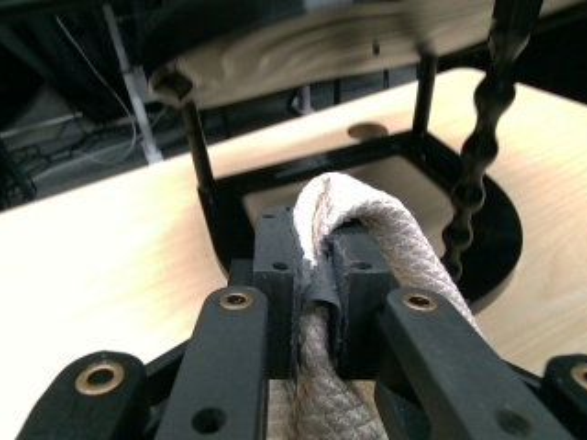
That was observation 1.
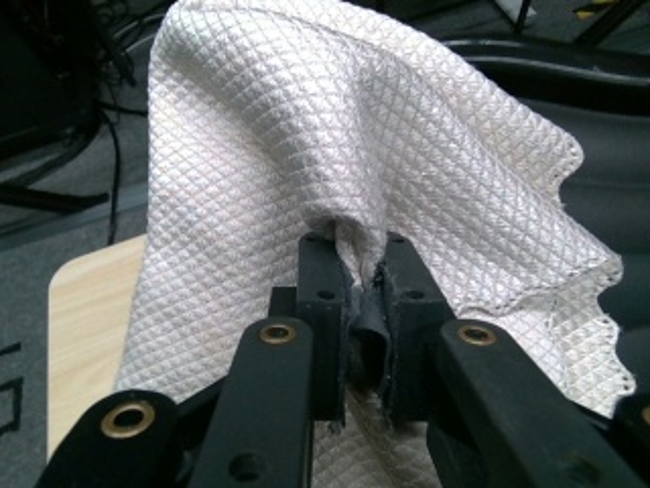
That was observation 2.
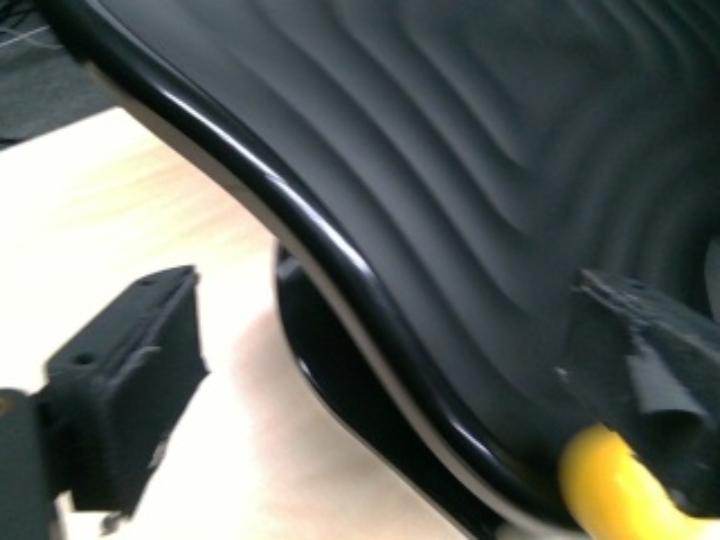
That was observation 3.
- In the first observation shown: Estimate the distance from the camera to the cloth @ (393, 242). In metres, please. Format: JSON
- {"result_m": 0.102}
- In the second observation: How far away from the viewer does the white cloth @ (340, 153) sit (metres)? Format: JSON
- {"result_m": 0.101}
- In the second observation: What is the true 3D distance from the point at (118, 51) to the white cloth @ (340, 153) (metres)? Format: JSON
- {"result_m": 1.424}
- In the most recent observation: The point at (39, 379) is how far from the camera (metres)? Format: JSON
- {"result_m": 0.280}
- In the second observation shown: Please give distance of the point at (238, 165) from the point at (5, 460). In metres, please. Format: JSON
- {"result_m": 1.110}
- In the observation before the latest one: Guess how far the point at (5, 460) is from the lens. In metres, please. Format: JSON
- {"result_m": 0.898}
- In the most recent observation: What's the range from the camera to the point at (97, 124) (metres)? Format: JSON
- {"result_m": 0.396}
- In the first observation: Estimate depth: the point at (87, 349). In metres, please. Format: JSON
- {"result_m": 0.281}
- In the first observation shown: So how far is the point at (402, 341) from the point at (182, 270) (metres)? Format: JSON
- {"result_m": 0.295}
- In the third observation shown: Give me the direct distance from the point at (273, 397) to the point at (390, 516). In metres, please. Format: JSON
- {"result_m": 0.089}
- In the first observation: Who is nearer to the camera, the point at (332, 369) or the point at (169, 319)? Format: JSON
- {"result": "point at (332, 369)"}
